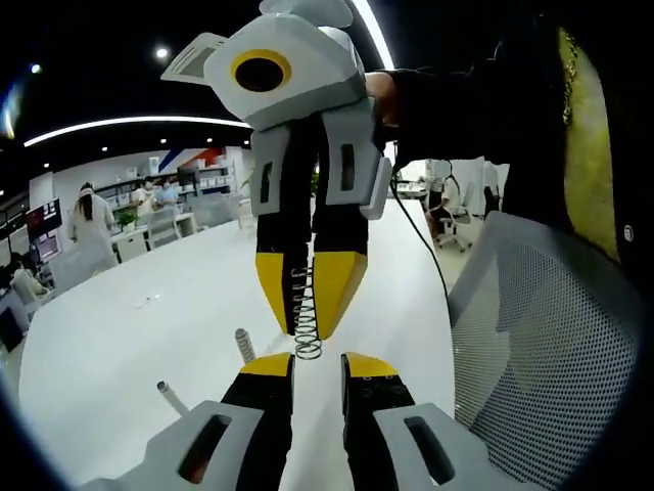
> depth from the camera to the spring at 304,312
0.115 metres
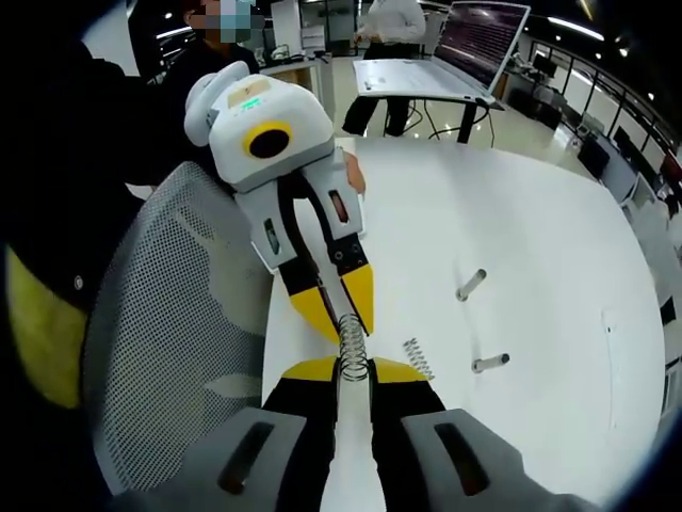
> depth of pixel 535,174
0.396 metres
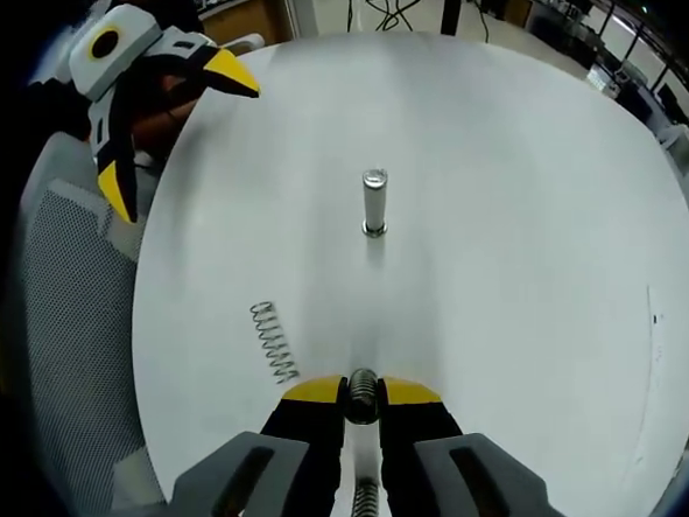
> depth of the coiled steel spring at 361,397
0.094 metres
